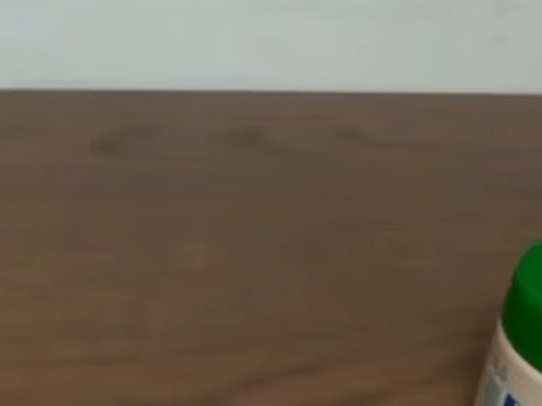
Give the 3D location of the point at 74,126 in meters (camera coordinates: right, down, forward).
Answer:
(-0.135, -0.052, 0.555)

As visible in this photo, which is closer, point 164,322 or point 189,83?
point 164,322

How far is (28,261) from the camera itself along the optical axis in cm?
41.5

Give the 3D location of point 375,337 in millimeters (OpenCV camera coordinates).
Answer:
(49, 64, 386)

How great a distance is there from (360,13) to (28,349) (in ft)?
1.20

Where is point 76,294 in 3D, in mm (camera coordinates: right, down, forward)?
(-95, 45, 395)

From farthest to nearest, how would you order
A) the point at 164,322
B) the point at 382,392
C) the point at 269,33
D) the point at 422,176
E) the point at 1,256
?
the point at 269,33 > the point at 422,176 > the point at 1,256 > the point at 164,322 > the point at 382,392

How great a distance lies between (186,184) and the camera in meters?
0.50

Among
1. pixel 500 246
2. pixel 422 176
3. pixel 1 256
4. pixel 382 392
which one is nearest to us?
pixel 382 392

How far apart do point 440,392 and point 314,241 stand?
12.4 cm

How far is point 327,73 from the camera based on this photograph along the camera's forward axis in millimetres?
628

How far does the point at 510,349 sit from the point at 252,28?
37.3cm

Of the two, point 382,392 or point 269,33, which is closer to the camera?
point 382,392

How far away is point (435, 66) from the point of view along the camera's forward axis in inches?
25.13

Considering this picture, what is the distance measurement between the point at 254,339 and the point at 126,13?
0.30 m

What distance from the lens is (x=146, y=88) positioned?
2.006 ft

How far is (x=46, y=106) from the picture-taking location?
58.0cm

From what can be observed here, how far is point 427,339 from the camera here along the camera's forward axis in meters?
0.39

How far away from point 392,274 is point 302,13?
0.813ft

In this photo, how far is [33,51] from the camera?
583mm

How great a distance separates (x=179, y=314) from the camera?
0.39 metres

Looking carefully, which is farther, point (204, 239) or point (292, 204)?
point (292, 204)

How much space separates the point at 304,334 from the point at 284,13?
294 mm
